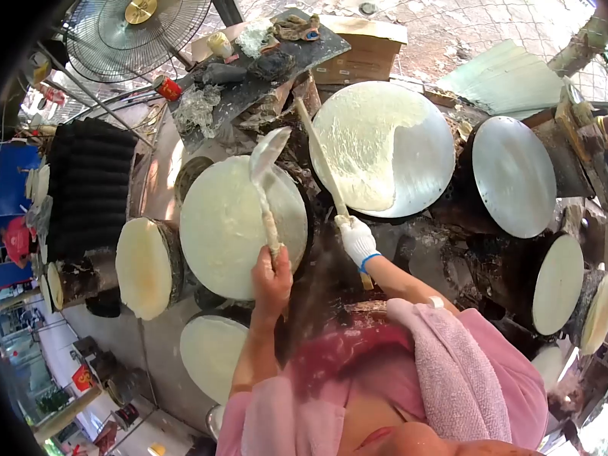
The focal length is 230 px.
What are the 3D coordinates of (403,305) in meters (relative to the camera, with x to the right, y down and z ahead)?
(0.145, 0.114, 0.310)

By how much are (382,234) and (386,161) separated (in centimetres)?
83.5

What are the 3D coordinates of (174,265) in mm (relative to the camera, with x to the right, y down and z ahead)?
(-455, 120, 721)

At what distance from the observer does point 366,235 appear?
0.502m

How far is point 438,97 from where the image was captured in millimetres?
1199

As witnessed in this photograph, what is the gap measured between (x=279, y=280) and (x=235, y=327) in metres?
0.360

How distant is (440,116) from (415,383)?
0.644 m

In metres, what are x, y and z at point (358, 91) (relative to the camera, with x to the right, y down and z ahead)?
(0.140, -0.383, 0.559)

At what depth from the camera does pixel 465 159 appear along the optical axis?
544 millimetres

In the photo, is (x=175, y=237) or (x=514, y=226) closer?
(x=514, y=226)

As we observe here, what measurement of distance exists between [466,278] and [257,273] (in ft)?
4.786

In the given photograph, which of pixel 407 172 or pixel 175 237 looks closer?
pixel 407 172

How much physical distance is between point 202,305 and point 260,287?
0.610 meters

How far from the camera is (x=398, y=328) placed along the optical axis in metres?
0.268

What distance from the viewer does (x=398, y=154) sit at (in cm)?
53.3

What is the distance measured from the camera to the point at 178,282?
0.737 meters

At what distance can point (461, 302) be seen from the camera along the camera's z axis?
1.174 meters

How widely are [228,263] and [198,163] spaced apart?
2.383 ft

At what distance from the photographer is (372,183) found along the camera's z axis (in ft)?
1.763

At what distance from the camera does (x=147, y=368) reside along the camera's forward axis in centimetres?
174.3
